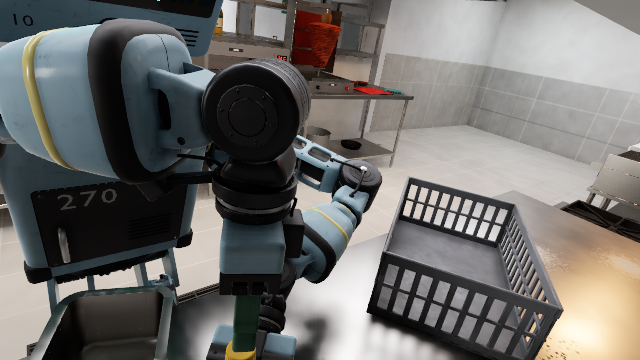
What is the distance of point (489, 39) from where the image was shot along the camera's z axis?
22.247 feet

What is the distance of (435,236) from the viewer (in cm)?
106.0

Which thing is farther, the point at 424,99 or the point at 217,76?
the point at 424,99

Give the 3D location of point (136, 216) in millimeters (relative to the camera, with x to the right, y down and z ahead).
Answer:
(-398, 79, 743)

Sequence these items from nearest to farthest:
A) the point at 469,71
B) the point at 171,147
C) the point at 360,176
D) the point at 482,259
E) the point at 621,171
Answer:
the point at 171,147, the point at 360,176, the point at 482,259, the point at 621,171, the point at 469,71

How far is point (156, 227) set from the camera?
801mm

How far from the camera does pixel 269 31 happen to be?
7507mm

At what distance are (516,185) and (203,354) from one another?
183.99 inches

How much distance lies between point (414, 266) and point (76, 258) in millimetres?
712

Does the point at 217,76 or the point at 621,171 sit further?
the point at 621,171

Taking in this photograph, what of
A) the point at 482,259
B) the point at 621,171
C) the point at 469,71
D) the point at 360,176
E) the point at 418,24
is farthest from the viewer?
the point at 469,71

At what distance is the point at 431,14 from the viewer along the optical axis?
216.41 inches

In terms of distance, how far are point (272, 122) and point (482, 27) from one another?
7.54m

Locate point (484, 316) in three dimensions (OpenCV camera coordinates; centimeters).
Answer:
(30.8, 25.6, 64.1)

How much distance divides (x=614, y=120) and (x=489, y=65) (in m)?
2.40

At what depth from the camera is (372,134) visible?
5.63 meters

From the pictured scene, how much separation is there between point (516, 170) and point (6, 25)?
5.60 m

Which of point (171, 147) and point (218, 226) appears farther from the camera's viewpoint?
point (218, 226)

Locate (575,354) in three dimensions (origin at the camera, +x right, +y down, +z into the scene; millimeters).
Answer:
(531, 363, 712)

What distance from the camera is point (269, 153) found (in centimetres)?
23.8

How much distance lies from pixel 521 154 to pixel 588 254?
549.1cm

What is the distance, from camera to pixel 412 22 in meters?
5.31

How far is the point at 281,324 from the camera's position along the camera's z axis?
1.623 feet
